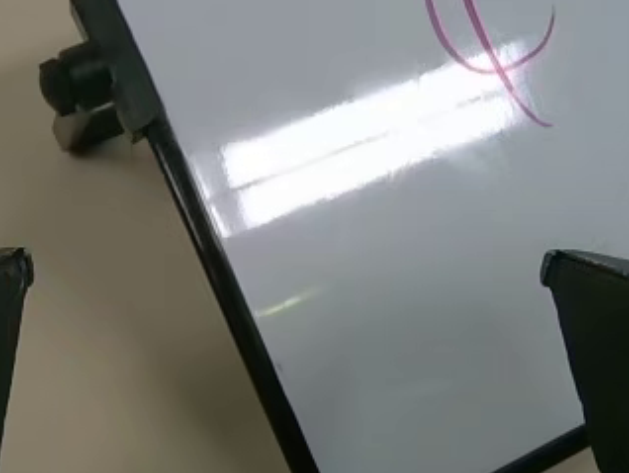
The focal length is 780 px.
> What's the depth to the side knob at pixel (80, 97), in centimetres? A rough figure will do.
15 centimeters or so.
> Judging from the image, how far is pixel (463, 196) from the side knob at pixel (80, 97), in centimetres? A rough figure will do.
Looks like 8 centimeters.
> Say the depth of pixel (560, 129). In centimetres, please. A rough figure will do.
Around 18 centimeters.
